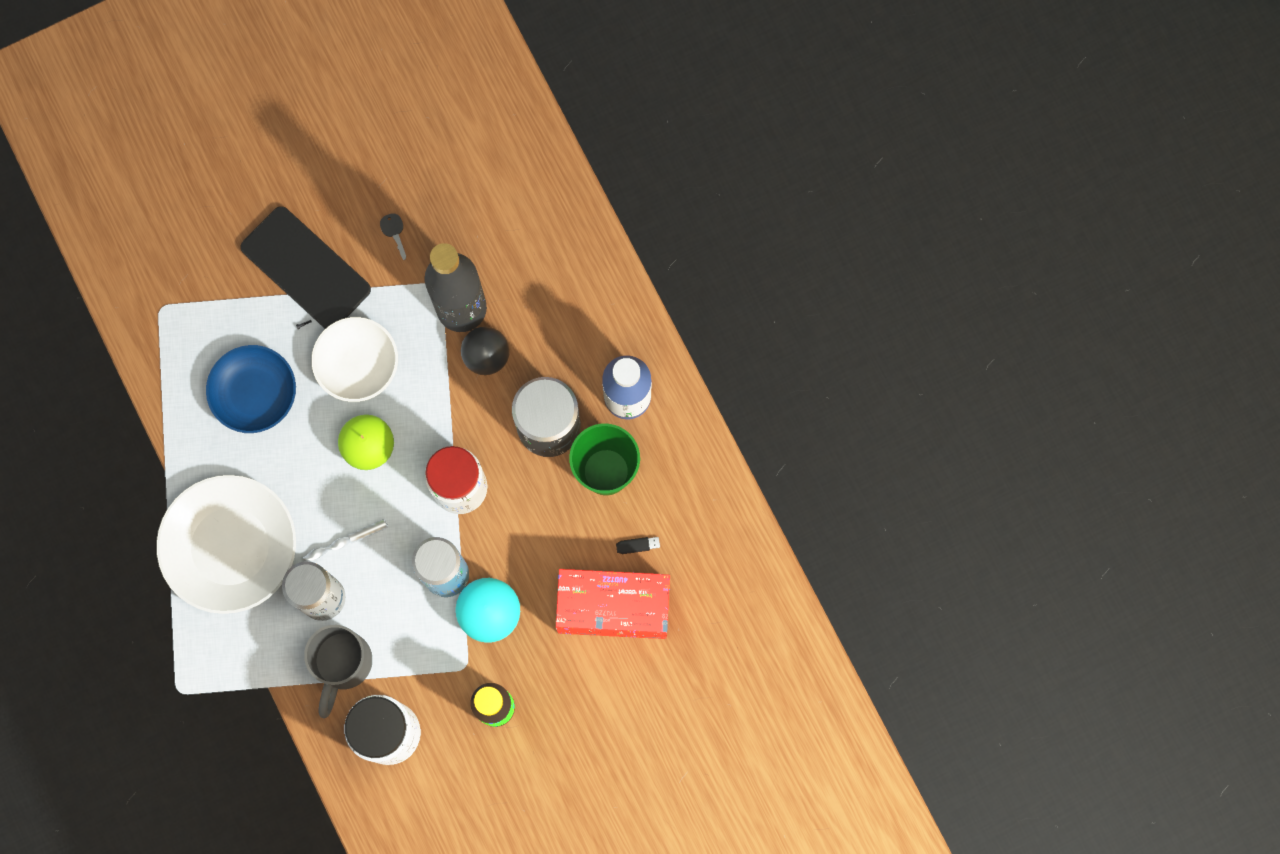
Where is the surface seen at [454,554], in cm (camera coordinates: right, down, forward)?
(-20.3, 13.9, 241.7)

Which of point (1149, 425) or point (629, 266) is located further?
point (1149, 425)

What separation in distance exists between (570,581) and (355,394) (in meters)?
0.346

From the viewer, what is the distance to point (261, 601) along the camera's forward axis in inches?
99.12

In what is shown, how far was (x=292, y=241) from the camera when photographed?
8.571ft

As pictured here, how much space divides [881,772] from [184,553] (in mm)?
836

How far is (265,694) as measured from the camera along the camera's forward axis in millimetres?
3199

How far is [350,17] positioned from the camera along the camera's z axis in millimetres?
2674

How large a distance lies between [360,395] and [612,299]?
316 millimetres

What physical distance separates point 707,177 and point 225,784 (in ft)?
3.751

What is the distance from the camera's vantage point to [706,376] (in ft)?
10.775

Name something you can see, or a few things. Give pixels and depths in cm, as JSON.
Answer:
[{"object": "plate", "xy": [226, 544], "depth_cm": 255.1}, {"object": "bottle", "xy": [627, 387], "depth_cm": 246.5}]

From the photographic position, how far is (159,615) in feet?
10.567

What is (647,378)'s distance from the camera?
8.148 ft

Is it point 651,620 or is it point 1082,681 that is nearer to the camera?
point 651,620

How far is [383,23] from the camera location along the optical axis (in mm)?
2672

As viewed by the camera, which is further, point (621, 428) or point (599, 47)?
point (599, 47)

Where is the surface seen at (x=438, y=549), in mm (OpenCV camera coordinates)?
(-220, 134, 2418)
